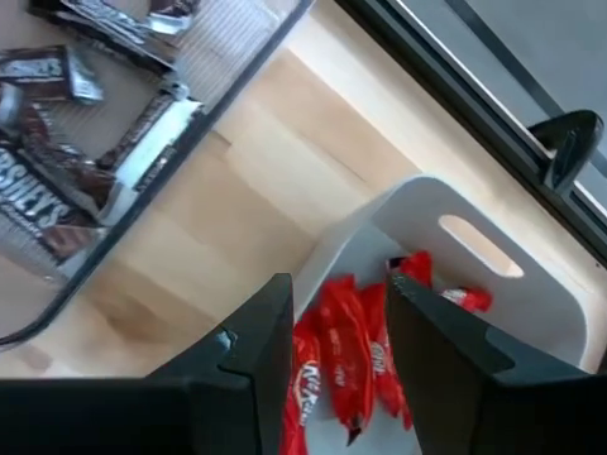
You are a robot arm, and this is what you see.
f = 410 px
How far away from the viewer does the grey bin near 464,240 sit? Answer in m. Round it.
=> ~0.24m
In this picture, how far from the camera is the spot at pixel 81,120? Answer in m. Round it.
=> ~0.21m
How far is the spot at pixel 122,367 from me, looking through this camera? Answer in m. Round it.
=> ~0.21m
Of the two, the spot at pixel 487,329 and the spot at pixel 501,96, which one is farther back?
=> the spot at pixel 501,96
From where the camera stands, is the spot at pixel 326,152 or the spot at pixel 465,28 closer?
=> the spot at pixel 326,152
